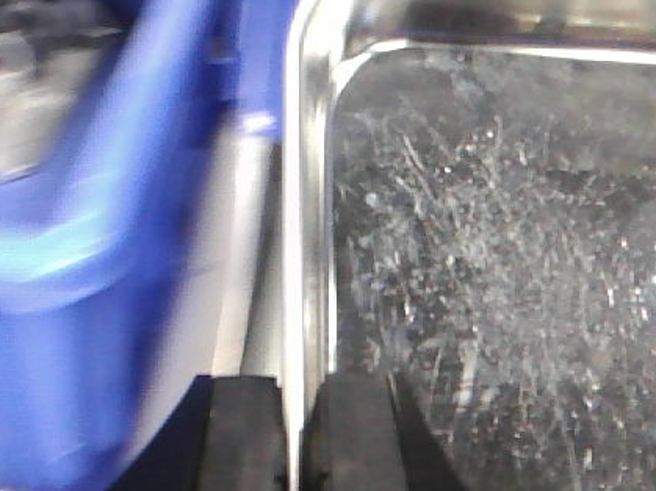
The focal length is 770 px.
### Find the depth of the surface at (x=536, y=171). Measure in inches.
It's about 6.4 in away.

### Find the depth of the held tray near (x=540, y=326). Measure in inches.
It's about 6.1 in away.

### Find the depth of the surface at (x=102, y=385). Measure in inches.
It's about 13.0 in away.

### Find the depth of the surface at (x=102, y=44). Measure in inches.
It's about 24.8 in away.

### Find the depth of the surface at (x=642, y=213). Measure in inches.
It's about 6.5 in away.

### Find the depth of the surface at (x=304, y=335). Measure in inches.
It's about 4.9 in away.

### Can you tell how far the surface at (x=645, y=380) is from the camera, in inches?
Around 6.2 in.

